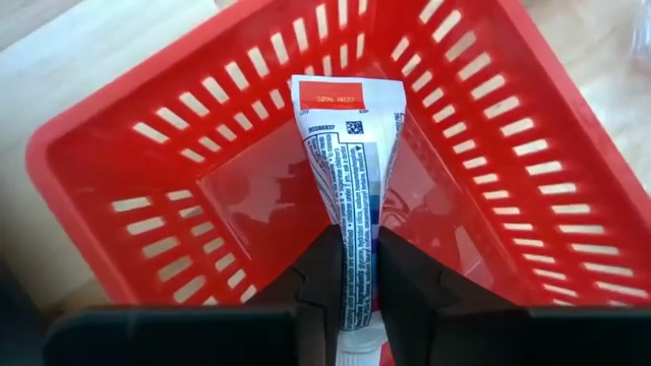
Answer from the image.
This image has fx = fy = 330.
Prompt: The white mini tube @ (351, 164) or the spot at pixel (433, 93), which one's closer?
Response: the white mini tube @ (351, 164)

